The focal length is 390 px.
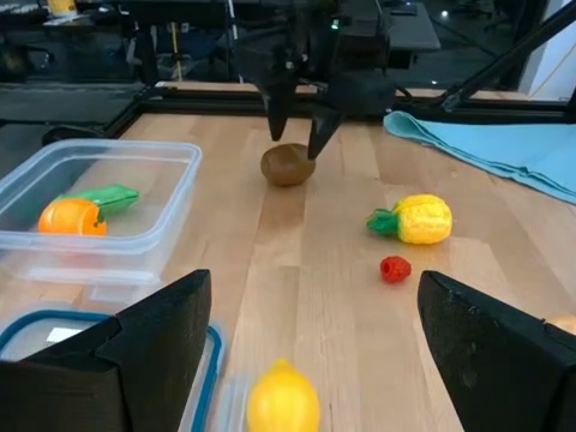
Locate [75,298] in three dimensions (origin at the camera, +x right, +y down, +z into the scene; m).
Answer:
(-0.178, 0.069, 0.318)

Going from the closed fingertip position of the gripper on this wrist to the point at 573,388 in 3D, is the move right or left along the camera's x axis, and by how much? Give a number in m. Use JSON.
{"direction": "right", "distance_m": 0.033}

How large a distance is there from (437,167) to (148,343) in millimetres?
507

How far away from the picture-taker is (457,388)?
8.6 centimetres

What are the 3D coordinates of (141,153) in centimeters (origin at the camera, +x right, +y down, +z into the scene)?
(-15.6, -6.7, 40.9)

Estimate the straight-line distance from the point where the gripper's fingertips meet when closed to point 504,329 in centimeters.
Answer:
5.0

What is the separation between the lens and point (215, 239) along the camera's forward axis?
385 mm

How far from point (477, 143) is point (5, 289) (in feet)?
1.921

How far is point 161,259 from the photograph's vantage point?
1.080 feet

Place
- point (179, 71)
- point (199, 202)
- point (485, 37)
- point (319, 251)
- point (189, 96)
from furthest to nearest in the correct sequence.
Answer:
point (485, 37)
point (179, 71)
point (189, 96)
point (199, 202)
point (319, 251)

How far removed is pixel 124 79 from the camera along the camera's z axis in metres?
3.270

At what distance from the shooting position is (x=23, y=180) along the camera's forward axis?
1.170ft

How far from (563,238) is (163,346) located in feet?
1.454

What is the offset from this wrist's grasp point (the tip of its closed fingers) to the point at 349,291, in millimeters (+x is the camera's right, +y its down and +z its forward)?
(44, 44, 222)

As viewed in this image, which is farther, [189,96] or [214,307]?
[189,96]

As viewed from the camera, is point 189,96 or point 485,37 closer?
point 189,96

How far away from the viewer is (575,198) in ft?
1.477

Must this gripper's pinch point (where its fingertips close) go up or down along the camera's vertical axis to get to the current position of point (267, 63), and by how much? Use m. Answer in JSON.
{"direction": "up", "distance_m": 0.157}

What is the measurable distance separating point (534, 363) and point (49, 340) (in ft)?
1.023

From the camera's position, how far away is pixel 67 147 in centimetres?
40.7

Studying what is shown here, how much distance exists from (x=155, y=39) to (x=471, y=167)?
2.178m

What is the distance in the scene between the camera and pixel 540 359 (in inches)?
2.47

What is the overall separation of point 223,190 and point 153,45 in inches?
76.04

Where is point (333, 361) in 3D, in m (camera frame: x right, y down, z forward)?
(0.032, 0.104, 0.275)

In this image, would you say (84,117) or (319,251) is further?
(84,117)

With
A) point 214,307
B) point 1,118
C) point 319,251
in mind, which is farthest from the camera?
point 1,118

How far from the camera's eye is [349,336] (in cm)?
29.4
